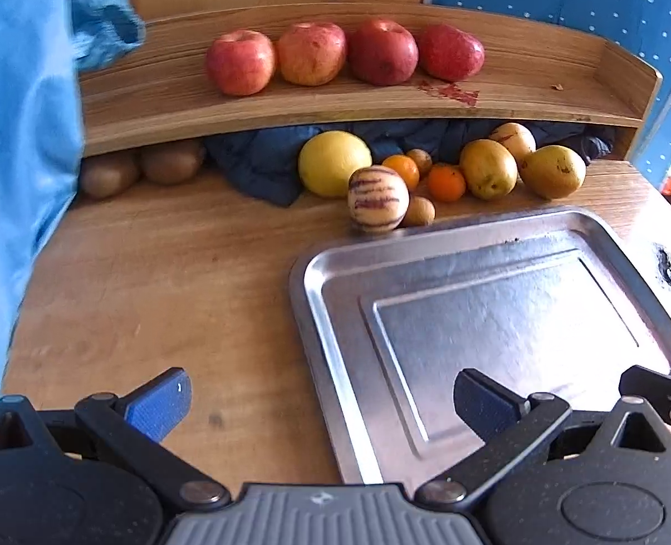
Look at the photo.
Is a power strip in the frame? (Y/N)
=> N.
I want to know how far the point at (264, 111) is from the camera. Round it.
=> Around 0.32 m.
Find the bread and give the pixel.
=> No bread in view.
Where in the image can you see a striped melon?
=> (378, 199)
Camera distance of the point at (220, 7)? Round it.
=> Around 0.34 m.
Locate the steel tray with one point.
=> (486, 320)
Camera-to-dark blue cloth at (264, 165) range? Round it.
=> Around 0.33 m.
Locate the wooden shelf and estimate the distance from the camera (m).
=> (514, 87), 0.39 m
